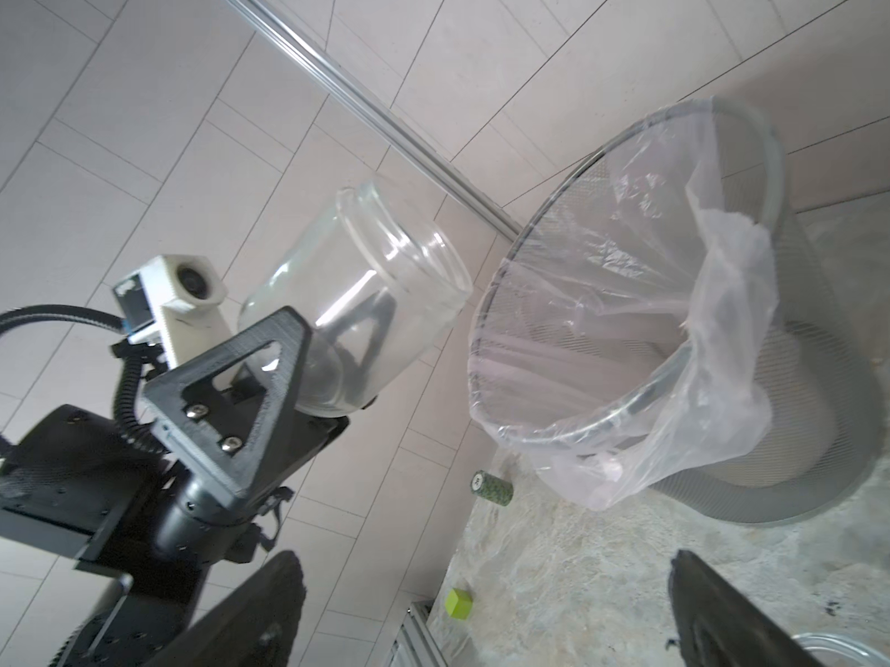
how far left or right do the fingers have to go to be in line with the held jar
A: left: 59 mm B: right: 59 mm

A

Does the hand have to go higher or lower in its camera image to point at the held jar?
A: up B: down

A

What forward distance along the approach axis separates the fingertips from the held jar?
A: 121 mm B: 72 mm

A

